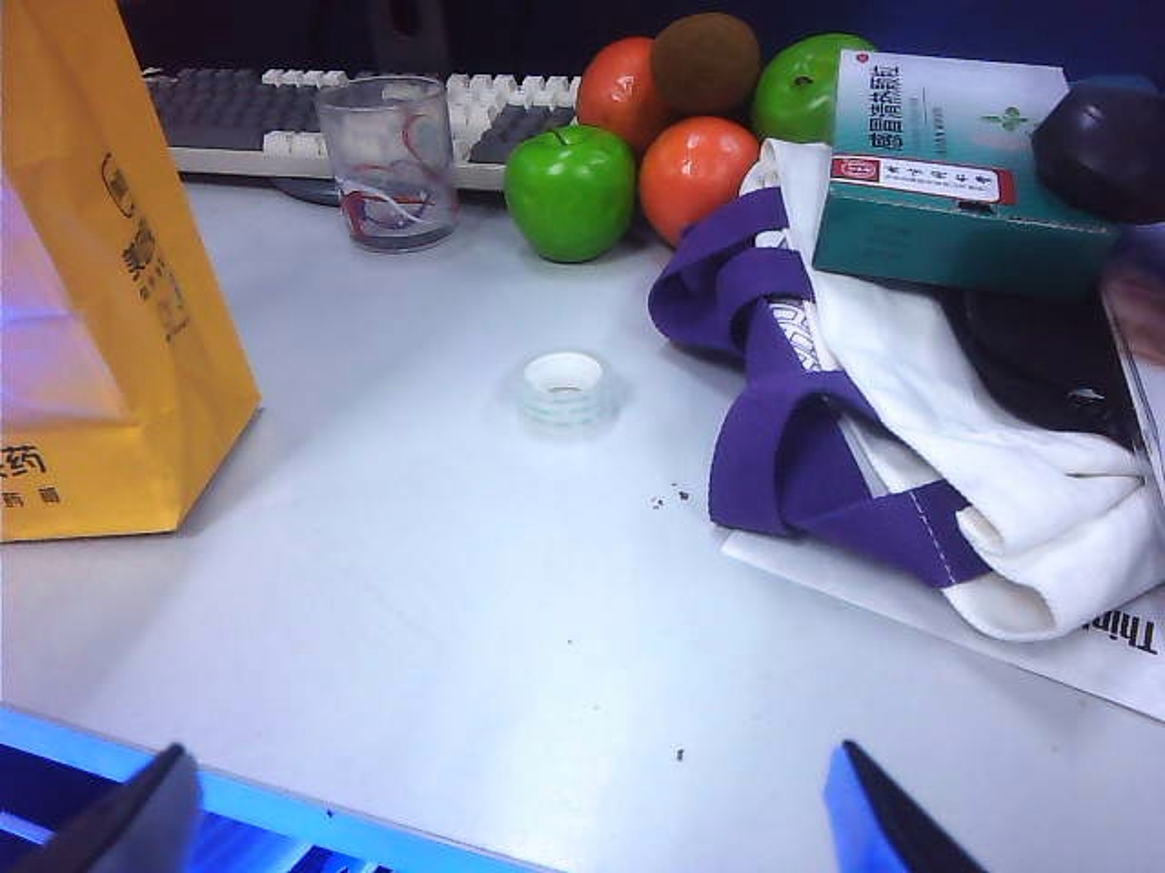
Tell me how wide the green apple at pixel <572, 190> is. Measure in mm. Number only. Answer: 78
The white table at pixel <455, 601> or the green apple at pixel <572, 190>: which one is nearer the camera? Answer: white table
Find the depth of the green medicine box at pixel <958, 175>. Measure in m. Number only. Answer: 0.330
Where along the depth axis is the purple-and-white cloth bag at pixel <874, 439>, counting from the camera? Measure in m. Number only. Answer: 0.286
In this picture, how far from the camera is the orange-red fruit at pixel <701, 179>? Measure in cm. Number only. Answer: 46.5
